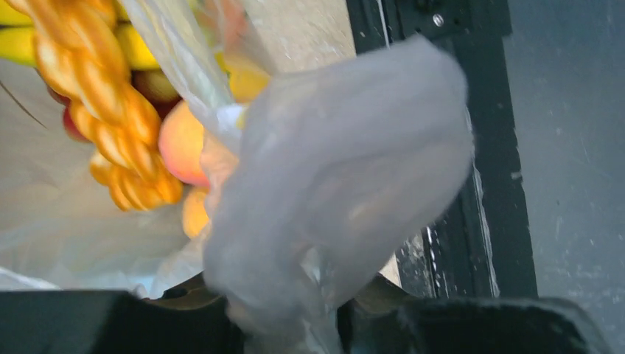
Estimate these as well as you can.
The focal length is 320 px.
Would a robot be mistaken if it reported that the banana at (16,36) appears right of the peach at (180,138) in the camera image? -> yes
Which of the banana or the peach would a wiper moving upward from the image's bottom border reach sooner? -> the peach
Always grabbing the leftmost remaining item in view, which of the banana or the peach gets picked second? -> the peach
